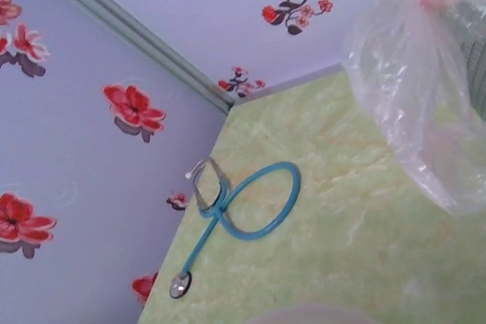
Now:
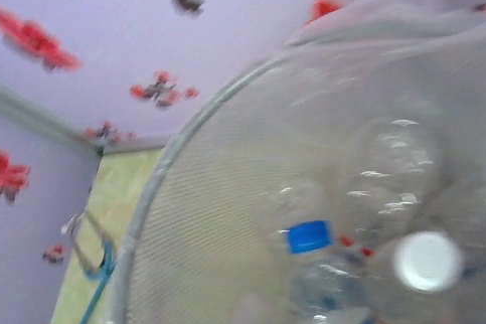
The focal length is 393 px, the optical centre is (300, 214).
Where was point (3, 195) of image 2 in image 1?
[140, 135]
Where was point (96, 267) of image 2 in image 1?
[209, 206]
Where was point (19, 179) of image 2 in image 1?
[155, 123]
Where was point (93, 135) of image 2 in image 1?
[225, 87]
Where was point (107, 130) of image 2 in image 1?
[237, 80]
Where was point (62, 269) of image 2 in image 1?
[181, 213]
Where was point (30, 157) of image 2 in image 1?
[168, 103]
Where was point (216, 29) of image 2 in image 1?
out of view
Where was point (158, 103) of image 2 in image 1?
[289, 29]
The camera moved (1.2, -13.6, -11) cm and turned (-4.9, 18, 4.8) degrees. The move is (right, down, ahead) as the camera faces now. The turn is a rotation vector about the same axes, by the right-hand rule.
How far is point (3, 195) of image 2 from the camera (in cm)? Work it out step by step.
Same point in image 1: (140, 135)
Lens distortion: small
Corrected for the turn = (140, 135) rotated by (4.9, -18, -4.8) degrees = (-48, 101)
Parallax in y = 101 − 195 = -94 px
Pixels from centre = 101 − 214 = -113 px
Depth = (focal length × move down − pixels from centre × move ahead) / parallax = (393 × (-13.6) − (-113) × (-11)) / (-94) = (-5344.8 − 1243) / (-94) = -6587.8 / (-94) = 70.1 cm
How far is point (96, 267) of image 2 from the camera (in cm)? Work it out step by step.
Same point in image 1: (209, 206)
Lens distortion: small
Corrected for the turn = (209, 206) rotated by (4.9, -18, -4.8) degrees = (61, 183)
Parallax in y = 183 − 267 = -84 px
Pixels from centre = 183 − 214 = -31 px
Depth = (focal length × move down − pixels from centre × move ahead) / parallax = (393 × (-13.6) − (-31) × (-11)) / (-84) = (-5344.8 − 341) / (-84) = -5685.8 / (-84) = 67.7 cm
